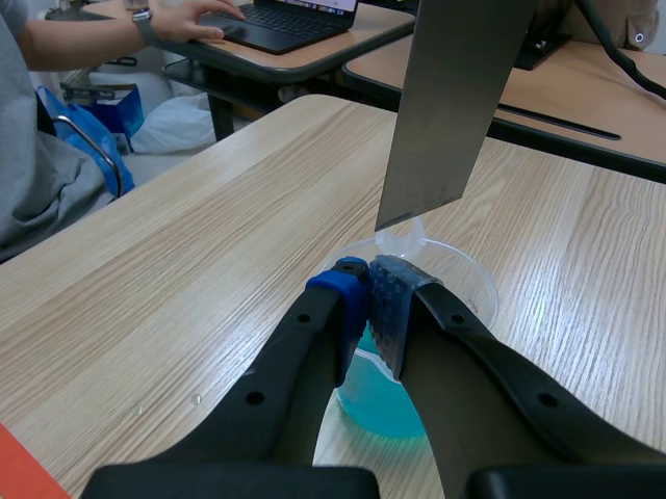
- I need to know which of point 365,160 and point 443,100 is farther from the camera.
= point 365,160
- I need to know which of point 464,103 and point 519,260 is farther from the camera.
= point 519,260
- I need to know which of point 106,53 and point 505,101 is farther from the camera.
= point 106,53
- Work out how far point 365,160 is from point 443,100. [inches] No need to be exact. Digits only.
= 14
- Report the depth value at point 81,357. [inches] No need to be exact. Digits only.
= 11
